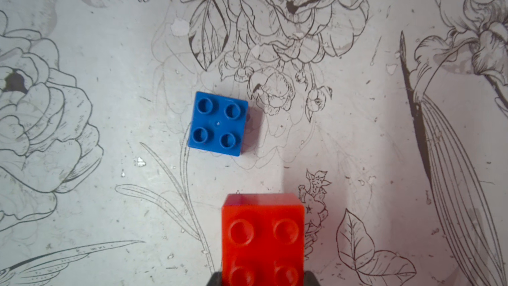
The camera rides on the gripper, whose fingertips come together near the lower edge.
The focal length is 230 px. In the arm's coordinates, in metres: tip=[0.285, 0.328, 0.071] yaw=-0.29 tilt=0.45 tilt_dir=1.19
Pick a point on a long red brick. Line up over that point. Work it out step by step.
Long red brick: pixel (262, 238)
Going straight down, the gripper lands at: (264, 285)
Gap right in the picture ≈ -0.001 m
Gap up in the picture ≈ 0.024 m
Picture right, in the arm's axes = (cos(yaw), sin(yaw)) = (cos(-0.29), sin(-0.29)) = (0.958, -0.286)
Picture up, in the arm's axes = (-sin(yaw), cos(yaw)) = (0.286, 0.958)
Move = gap right × picture right + gap up × picture up = -0.001 × (0.958, -0.286) + 0.024 × (0.286, 0.958) = (0.006, 0.023) m
Goal = tip + move = (0.285, 0.328) + (0.006, 0.023) = (0.291, 0.351) m
Length of the move = √(0.006² + 0.023²) = 0.024 m
Lined up before the move (within 0.02 m)? 0.024 ≥ 0.02, so no
